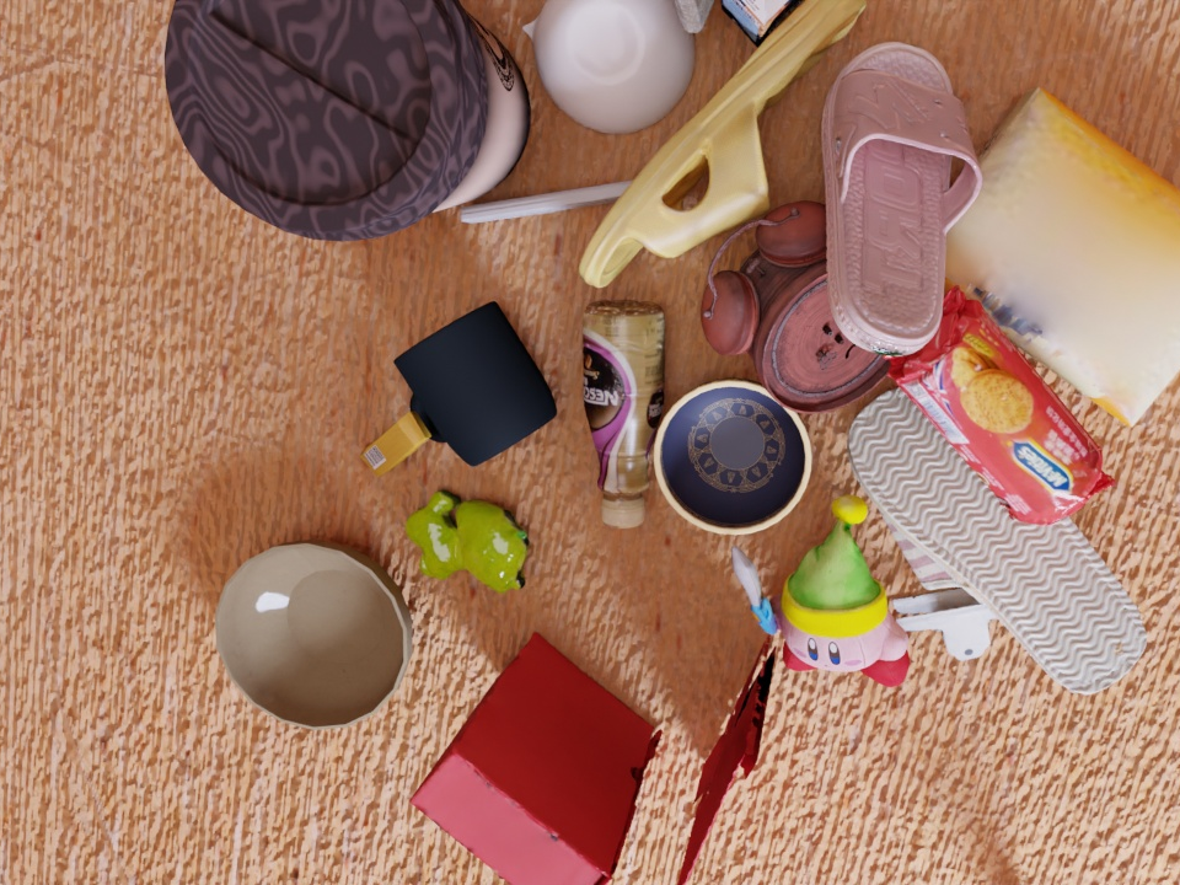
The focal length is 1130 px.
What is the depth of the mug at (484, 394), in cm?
82.9
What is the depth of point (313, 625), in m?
0.862
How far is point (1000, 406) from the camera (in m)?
0.717
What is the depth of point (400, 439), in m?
0.836
